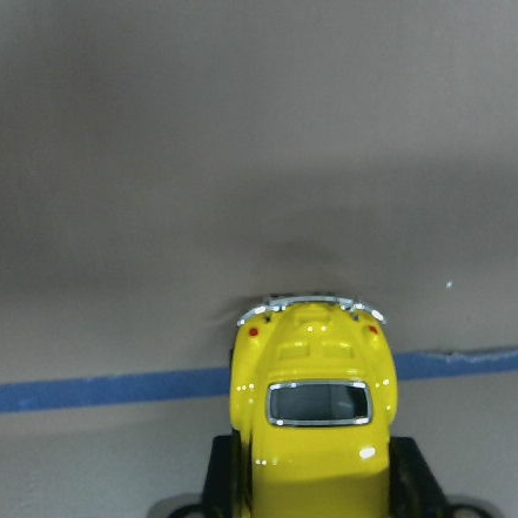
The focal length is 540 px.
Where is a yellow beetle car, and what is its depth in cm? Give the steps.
Location: (311, 377)
Edge pixels: (231, 424), (389, 424)
Size in pixels = 389 - 231 = 158 px
True size ~ 4.0 cm
Distance = focal length * true size / size in pixels = 540 * 4.0 / 158 = 13.7 cm
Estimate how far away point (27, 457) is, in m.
0.179
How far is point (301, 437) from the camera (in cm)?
12.7
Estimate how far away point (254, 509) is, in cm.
12.8
